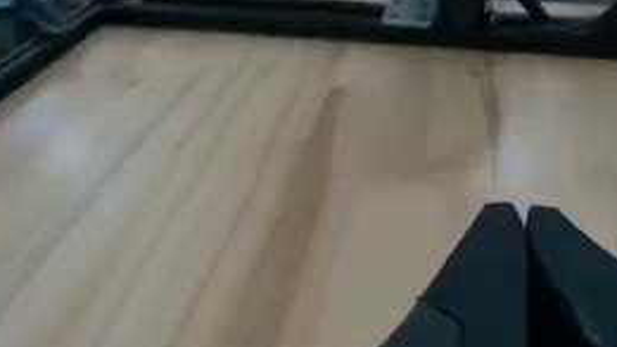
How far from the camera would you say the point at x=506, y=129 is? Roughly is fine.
61 centimeters
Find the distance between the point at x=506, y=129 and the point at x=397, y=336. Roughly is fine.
57 centimeters
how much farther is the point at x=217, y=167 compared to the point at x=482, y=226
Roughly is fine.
48 centimeters
